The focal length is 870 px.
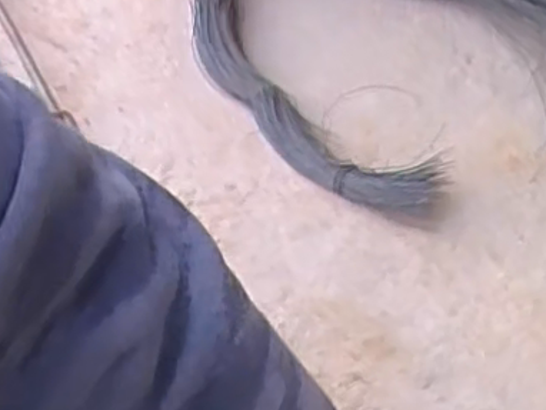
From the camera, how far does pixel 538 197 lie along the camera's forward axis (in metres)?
0.67

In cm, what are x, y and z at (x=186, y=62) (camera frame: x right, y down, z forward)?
(-8.1, -13.5, 82.5)

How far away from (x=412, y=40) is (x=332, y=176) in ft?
0.64

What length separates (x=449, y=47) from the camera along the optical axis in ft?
2.56

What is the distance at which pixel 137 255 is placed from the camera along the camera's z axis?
0.24m

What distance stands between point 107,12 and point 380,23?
0.923 feet

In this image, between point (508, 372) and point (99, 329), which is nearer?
point (99, 329)

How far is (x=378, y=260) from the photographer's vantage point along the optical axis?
2.138 ft

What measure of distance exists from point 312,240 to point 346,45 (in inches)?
9.12

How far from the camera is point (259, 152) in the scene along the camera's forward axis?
0.72 m

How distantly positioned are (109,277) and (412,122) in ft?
1.77

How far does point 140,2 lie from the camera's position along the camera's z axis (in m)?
0.92

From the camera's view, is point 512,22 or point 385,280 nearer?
point 385,280

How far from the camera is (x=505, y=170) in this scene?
0.68m

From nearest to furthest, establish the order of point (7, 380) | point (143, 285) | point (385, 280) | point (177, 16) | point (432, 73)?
point (7, 380) < point (143, 285) < point (385, 280) < point (432, 73) < point (177, 16)

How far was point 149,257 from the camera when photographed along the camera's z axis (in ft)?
0.80

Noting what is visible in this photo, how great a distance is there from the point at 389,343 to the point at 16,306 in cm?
42.1

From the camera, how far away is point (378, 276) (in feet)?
2.11

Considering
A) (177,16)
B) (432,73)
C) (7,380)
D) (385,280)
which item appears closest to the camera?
(7,380)

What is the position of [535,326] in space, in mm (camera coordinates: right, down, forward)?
(183, 85, 595)

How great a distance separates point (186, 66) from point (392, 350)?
14.21 inches

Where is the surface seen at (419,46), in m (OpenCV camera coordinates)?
(0.136, -0.148, 0.792)
